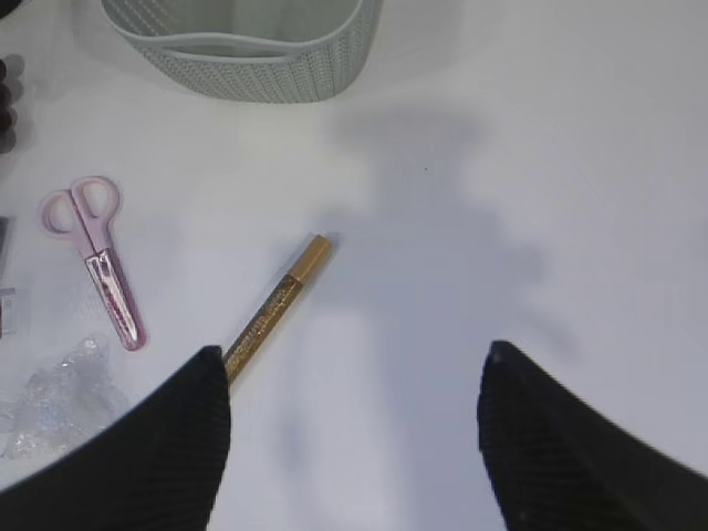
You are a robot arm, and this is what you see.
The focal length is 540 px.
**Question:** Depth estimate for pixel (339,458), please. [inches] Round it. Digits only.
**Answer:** 13

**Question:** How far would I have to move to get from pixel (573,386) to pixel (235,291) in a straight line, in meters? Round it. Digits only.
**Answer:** 0.22

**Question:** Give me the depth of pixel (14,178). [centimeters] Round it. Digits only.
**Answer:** 38

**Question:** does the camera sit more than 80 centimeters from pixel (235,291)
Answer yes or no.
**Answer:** no

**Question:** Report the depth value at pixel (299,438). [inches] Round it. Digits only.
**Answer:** 13

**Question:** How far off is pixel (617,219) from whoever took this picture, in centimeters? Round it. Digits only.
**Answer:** 34

